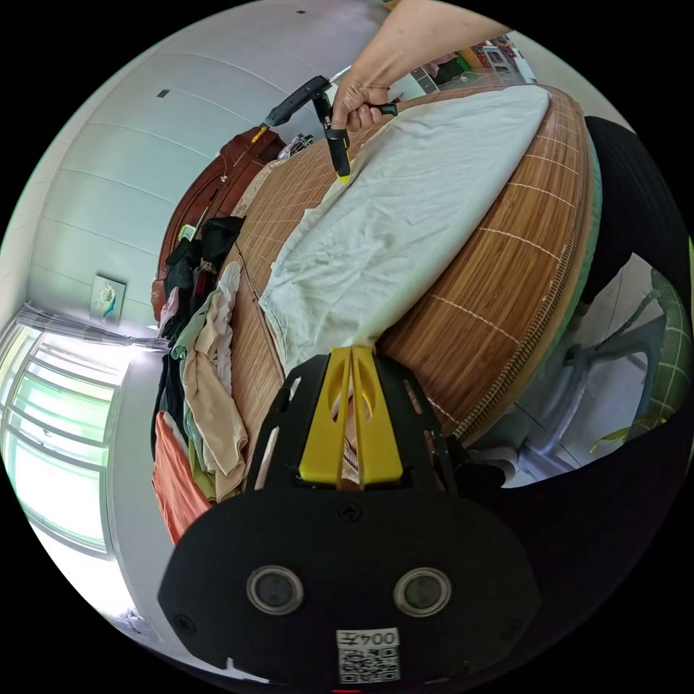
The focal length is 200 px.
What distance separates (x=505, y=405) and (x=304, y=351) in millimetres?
201

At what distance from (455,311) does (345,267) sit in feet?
0.520

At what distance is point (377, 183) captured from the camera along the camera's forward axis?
0.830 ft

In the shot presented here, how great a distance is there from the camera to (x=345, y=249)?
25.2 centimetres

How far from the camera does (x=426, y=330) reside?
13.6cm

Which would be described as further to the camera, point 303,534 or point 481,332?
point 481,332

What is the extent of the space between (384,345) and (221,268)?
58.89 inches

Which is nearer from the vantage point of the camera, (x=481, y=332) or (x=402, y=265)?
(x=481, y=332)

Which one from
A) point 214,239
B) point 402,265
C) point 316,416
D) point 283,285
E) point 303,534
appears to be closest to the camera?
point 303,534

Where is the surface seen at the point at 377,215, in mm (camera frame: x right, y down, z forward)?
(38, -178, 228)

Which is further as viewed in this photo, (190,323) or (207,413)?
(190,323)

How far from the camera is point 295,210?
47.5cm

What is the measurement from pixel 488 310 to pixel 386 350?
3.13 inches

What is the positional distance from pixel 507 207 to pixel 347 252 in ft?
0.626

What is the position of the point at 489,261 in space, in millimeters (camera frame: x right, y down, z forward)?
(96, -63, 111)

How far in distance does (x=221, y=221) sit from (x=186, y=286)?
0.557 meters

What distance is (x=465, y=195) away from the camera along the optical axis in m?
0.134

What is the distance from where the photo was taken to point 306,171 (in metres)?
0.558

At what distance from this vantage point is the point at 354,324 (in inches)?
7.50

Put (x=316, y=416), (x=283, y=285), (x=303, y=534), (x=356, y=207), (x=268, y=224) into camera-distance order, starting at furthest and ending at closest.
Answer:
1. (x=268, y=224)
2. (x=283, y=285)
3. (x=356, y=207)
4. (x=316, y=416)
5. (x=303, y=534)

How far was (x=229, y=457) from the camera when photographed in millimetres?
321

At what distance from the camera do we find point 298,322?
0.272m

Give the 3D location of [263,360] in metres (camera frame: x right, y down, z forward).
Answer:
(-0.154, 0.012, 0.354)
